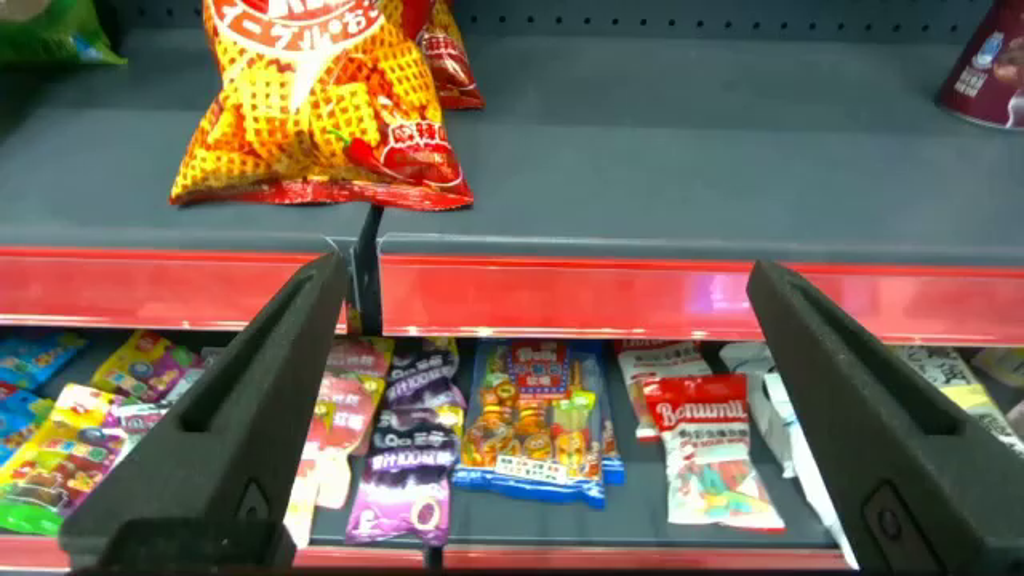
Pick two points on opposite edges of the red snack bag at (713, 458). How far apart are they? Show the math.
True size ≈ 15.7 cm
Edges: (697, 376), (726, 523)
Size in the image = √((726 − 697)² + (523 − 376)²) = 150 px
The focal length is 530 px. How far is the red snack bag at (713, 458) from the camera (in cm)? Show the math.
Distance = focal length × true size / size in the image = 530 × 15.7 / 150 = 55.5 cm
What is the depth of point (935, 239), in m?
0.249
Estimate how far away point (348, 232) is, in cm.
24.8
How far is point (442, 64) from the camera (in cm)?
33.0
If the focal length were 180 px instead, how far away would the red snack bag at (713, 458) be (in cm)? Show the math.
Distance = focal length × true size / size in the image = 180 × 15.7 / 150 = 18.8 cm
